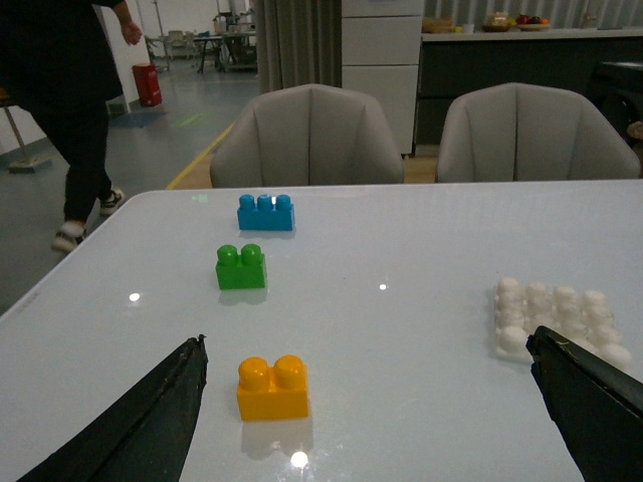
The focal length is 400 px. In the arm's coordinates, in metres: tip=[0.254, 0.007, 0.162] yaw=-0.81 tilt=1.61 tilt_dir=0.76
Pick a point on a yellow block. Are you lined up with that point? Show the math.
Yellow block: pixel (274, 387)
Spot straight below the gripper: below the image
Gap right in the image ≈ -0.046 m
Gap up in the image ≈ 0.178 m
Image right, in the arm's axes = (cos(yaw), sin(yaw)) = (cos(-0.81), sin(-0.81)) = (0.689, -0.724)
Image up, in the arm's axes = (-sin(yaw), cos(yaw)) = (0.724, 0.689)
Move = gap right · image right + gap up · image up = -0.046 · (0.689, -0.724) + 0.178 · (0.724, 0.689) = (0.097, 0.156) m
Goal = tip + move = (0.254, 0.007) + (0.097, 0.156) = (0.351, 0.163) m
Length of the move = √(0.097² + 0.156²) = 0.184 m
Lined up (within 0.02 m)? 0.184 ≥ 0.02, so no
